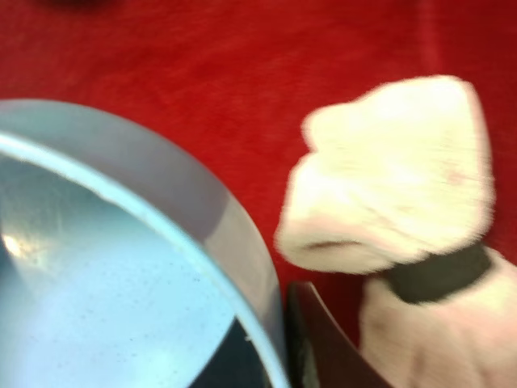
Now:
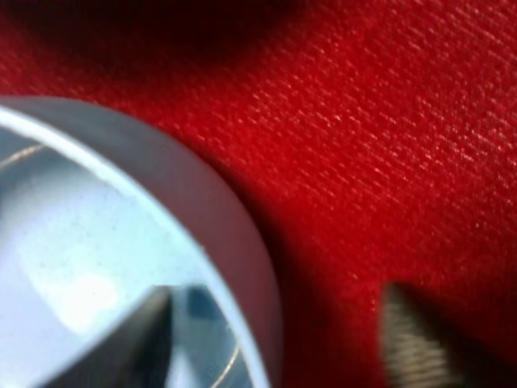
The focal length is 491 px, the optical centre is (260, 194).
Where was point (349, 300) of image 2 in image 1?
on the gripper
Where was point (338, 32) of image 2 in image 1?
out of view
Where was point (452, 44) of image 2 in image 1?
out of view
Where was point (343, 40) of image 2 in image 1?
out of view
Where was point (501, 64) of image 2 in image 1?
out of view
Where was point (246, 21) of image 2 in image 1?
out of view
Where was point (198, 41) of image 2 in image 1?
out of view
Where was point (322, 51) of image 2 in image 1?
out of view
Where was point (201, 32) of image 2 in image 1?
out of view
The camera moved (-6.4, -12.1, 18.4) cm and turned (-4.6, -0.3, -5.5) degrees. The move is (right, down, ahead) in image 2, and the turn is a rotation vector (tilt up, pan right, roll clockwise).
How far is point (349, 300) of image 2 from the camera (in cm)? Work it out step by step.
Same point in image 1: it moves with the camera, so can't triangulate
Estimated depth ≈ 10.6 cm
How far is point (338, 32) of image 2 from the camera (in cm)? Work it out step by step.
Same point in image 1: out of view, so can't triangulate
Estimated depth ≈ 11.1 cm
